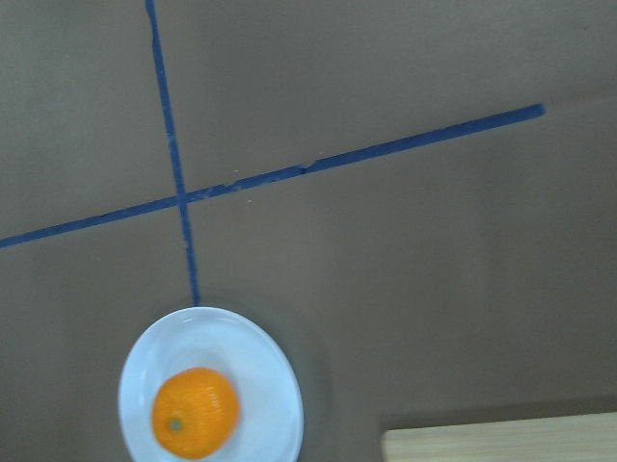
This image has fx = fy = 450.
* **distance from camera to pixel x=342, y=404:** 38 centimetres
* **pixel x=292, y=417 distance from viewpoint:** 39 centimetres
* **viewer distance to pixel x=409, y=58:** 37 centimetres
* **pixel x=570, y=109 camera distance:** 34 centimetres
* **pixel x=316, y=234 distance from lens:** 39 centimetres
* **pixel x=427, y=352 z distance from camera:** 36 centimetres
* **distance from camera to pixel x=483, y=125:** 35 centimetres
